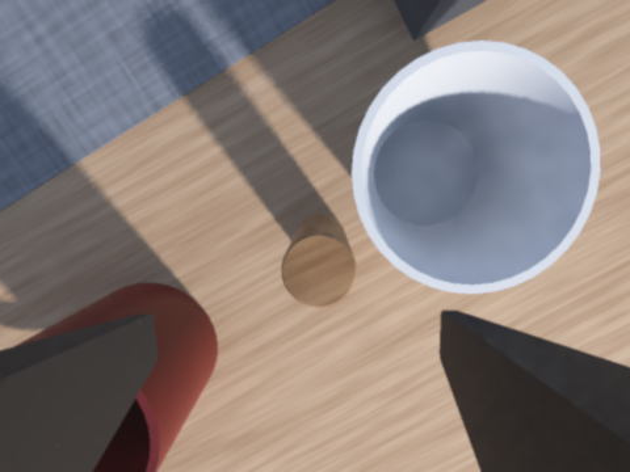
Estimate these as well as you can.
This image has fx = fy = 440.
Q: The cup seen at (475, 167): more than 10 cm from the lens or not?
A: yep
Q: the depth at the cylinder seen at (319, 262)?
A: 14 cm
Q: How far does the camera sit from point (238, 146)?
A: 21 cm
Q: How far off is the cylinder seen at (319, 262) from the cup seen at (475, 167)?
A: 11 cm
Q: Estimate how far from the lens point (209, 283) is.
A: 22 cm
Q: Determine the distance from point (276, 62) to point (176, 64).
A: 5 cm
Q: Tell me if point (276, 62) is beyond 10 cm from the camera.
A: yep
